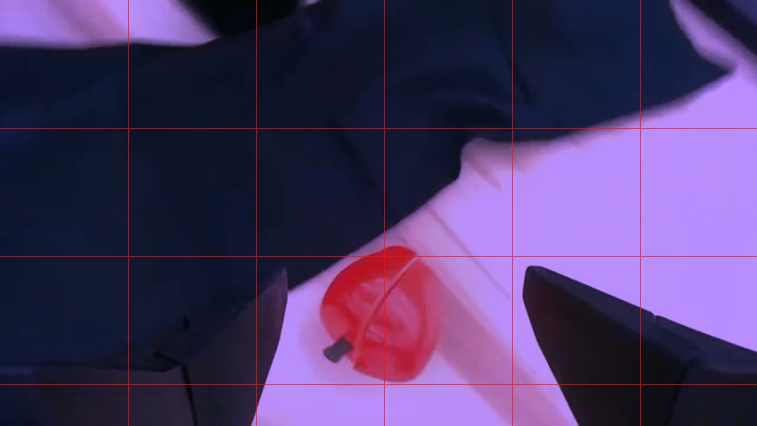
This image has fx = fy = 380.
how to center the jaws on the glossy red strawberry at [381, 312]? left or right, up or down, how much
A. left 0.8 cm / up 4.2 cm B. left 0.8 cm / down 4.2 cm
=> B
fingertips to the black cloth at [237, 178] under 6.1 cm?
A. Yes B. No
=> B
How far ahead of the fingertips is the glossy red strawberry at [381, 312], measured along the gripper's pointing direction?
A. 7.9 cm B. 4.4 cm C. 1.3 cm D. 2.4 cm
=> B
